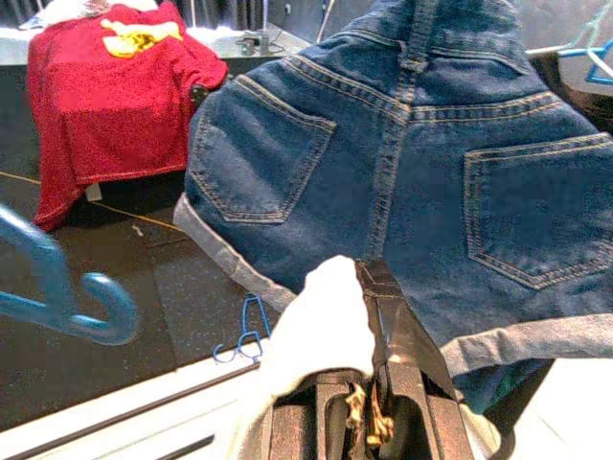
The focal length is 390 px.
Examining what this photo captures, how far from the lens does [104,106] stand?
1.151 metres

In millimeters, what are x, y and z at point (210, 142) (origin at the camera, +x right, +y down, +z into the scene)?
(-82, -70, 327)

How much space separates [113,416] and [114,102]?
2.853 feet

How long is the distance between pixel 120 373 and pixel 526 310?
36.43 inches

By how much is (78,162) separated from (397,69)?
1.158 m

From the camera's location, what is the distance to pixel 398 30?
261 millimetres

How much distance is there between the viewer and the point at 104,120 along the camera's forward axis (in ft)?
3.772

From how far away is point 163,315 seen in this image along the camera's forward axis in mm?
1069

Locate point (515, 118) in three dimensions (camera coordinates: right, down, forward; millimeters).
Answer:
(141, -73, 261)

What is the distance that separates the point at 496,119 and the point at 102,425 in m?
0.923

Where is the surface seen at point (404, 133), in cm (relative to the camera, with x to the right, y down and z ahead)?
(7.0, -6.6, 27.9)

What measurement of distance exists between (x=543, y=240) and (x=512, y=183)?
0.051 metres

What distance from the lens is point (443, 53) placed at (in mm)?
259

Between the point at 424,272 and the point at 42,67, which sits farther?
the point at 42,67

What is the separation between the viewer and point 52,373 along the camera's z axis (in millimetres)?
908

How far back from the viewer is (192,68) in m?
1.248

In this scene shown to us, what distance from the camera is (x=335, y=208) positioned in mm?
315

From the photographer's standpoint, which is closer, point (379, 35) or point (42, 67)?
point (379, 35)

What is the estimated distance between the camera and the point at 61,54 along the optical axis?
3.992 ft

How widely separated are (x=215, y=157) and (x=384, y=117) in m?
0.143

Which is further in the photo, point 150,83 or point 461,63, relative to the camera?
point 150,83
